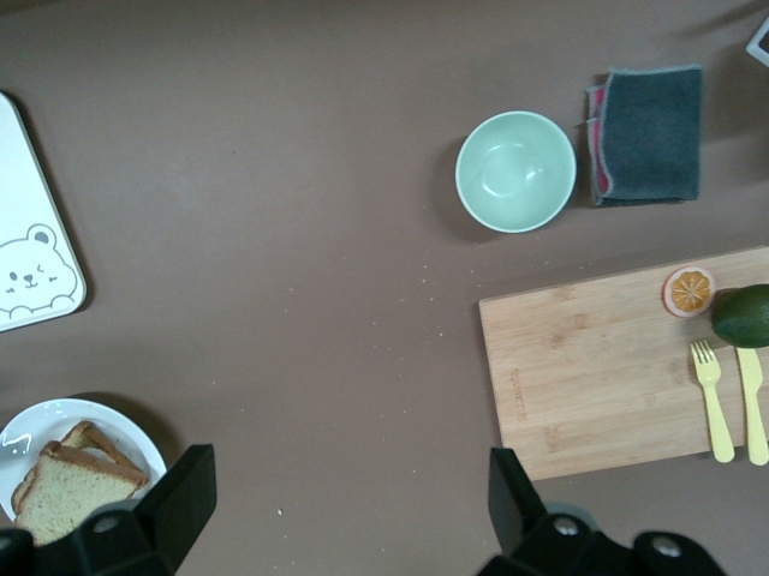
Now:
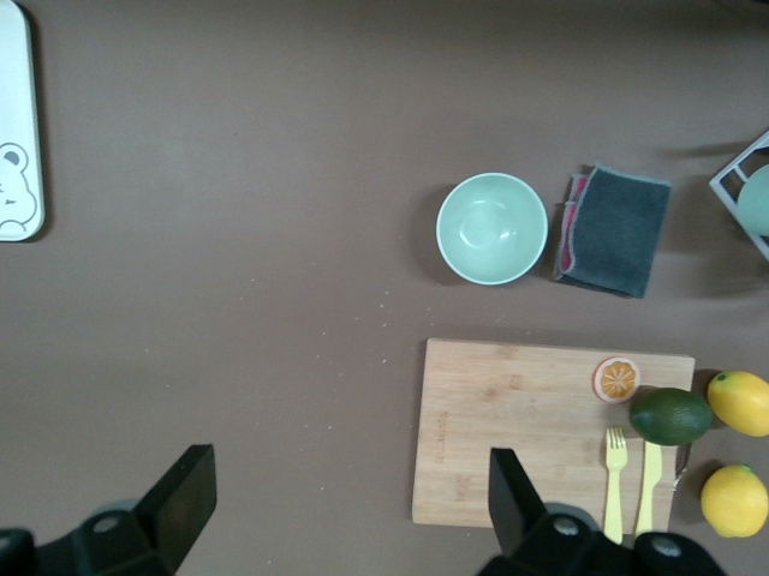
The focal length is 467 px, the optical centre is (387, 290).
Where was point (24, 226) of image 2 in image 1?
[71, 297]
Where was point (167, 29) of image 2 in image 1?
[139, 69]
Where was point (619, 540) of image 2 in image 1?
[732, 454]
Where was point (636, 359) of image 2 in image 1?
[705, 265]
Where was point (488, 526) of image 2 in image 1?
[587, 470]
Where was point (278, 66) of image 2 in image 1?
[254, 71]
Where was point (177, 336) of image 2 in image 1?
[237, 362]
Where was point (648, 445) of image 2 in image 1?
[740, 351]
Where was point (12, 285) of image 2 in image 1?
[78, 354]
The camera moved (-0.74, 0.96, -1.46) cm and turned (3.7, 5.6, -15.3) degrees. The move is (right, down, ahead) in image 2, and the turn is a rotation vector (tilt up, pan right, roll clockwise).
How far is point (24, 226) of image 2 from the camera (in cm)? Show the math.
In image 1: (71, 297)
Lens distortion: small
With the camera's turn undone = (71, 297) rotated by (-3.7, -5.6, 15.3) degrees = (7, 232)
Parallax in x = 7 − 24 = -17 px
Pixels from centre = 7 − 387 = -380 px
Depth = (focal length × move right − pixels from centre × move ahead) ÷ parallax = (467 × (-0.74) − (-380) × (-1.46)) ÷ (-17) = (-345.58 − 554.8) ÷ (-17) = -900.38 ÷ (-17) = 53.0 cm
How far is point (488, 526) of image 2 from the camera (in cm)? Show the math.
In image 1: (587, 470)
Lens distortion: small
With the camera's turn undone = (587, 470) rotated by (-3.7, -5.6, 15.3) degrees = (483, 540)
Parallax in y = 540 − 526 = 14 px
Pixels from centre = 540 − 290 = 250 px
Depth = (focal length × move down − pixels from centre × move ahead) ÷ parallax = (467 × 0.96 − 250 × (-1.46)) ÷ 14 = (448.32 − (-365)) ÷ 14 = 813.32 ÷ 14 = 58.1 cm
